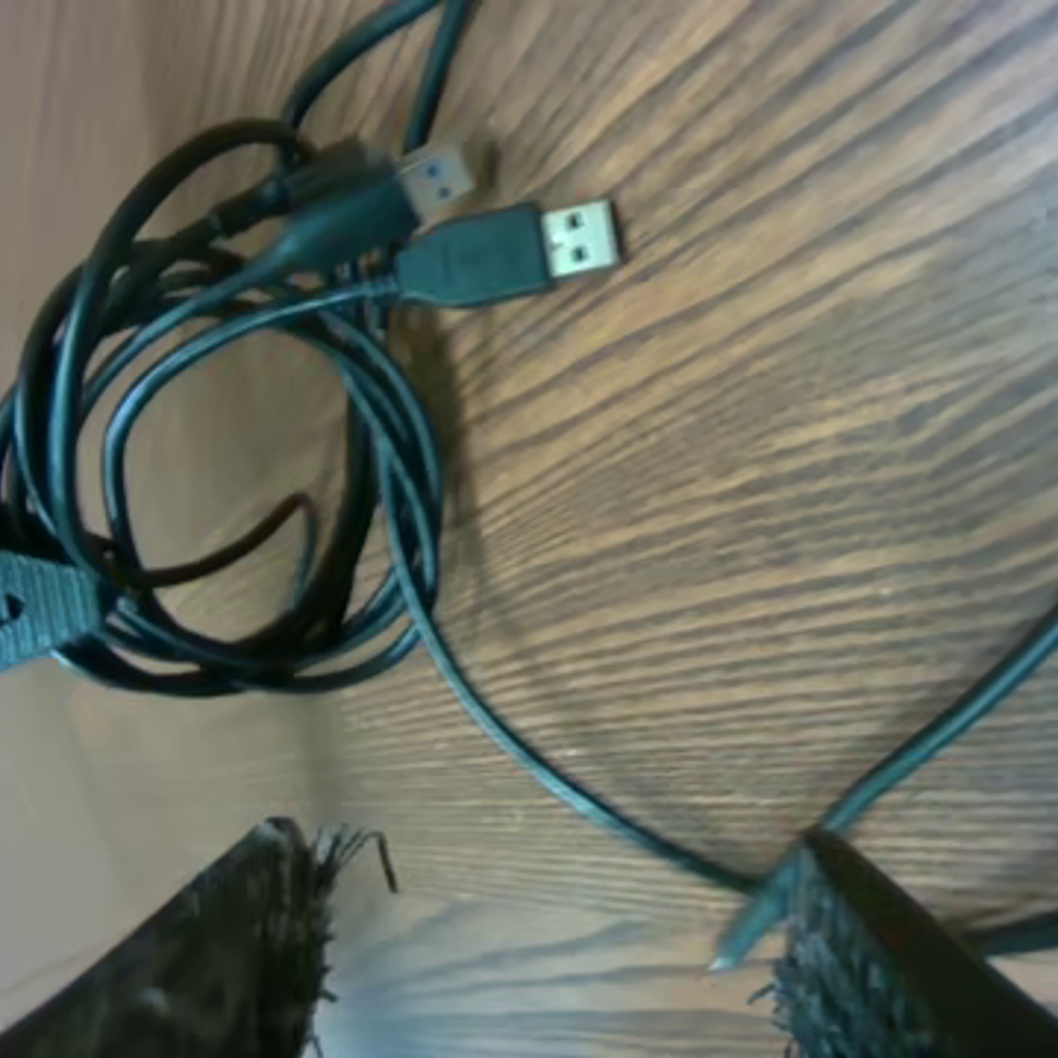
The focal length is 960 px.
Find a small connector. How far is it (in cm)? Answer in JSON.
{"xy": [480, 260], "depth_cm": 18.7}
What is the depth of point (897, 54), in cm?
12.7
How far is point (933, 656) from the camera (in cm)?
15.0
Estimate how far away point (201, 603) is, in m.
0.451
